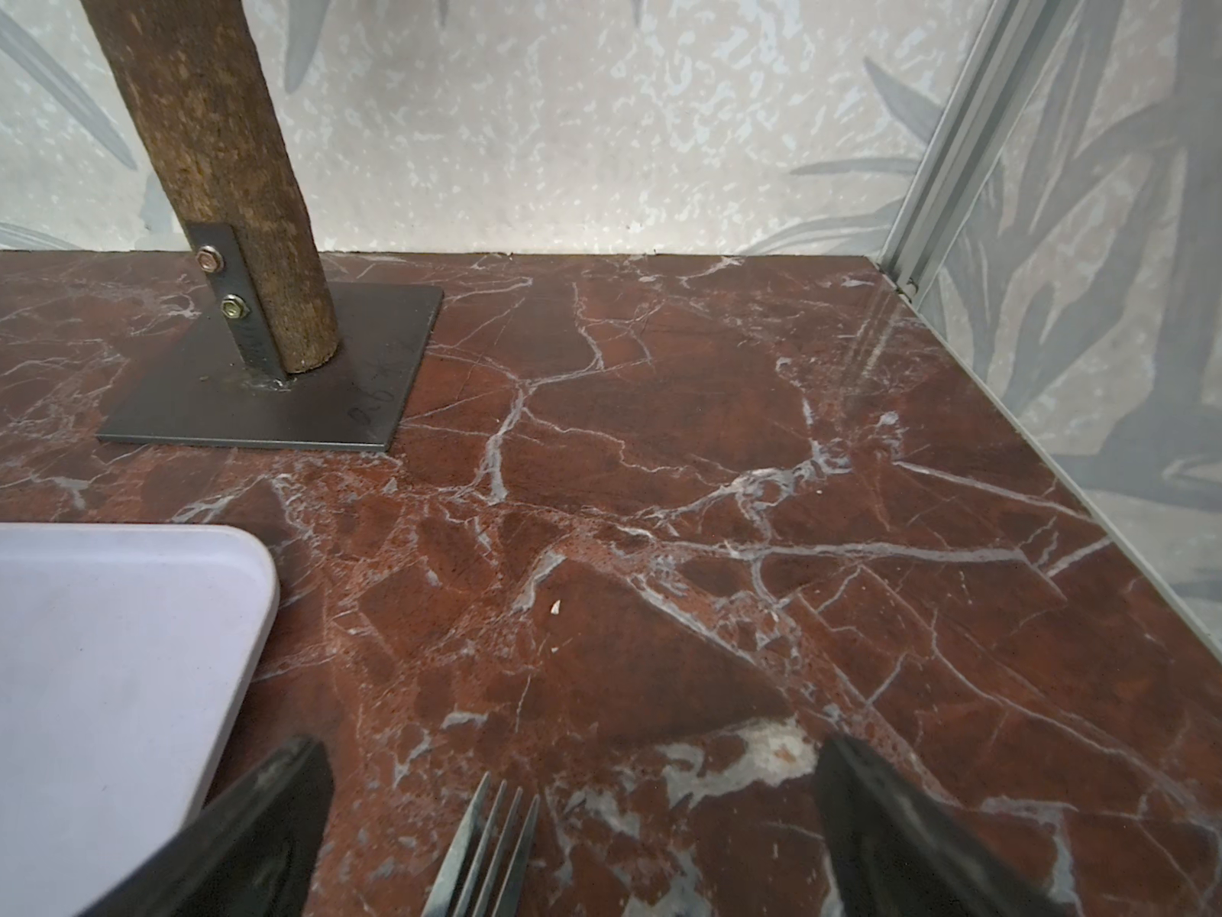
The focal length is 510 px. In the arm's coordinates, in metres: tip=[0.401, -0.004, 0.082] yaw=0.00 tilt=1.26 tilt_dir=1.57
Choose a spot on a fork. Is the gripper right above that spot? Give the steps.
Fork: at (467, 854)
Spot straight below the gripper: (573, 851)
Offset right in the image ≈ -0.030 m
Offset up in the image ≈ -0.001 m
Image right, in the arm's axes = (cos(yaw), sin(yaw)) = (cos(0.00), sin(0.00)) = (1.000, 0.000)
Image up, in the arm's axes = (-sin(yaw), cos(yaw)) = (0.000, 1.000)
Move = offset right * image right + offset up * image up = -0.030 * (1.000, 0.000) + (-0.001) * (0.000, 1.000) = (-0.030, -0.001) m
Goal = tip + move = (0.401, -0.004) + (-0.030, -0.001) = (0.371, -0.005) m
Distance to move = sqrt((-0.030)^2 + (-0.001)^2) = 0.030 m
Lined up (within 0.02 m)? 0.030 >= 0.02, so no
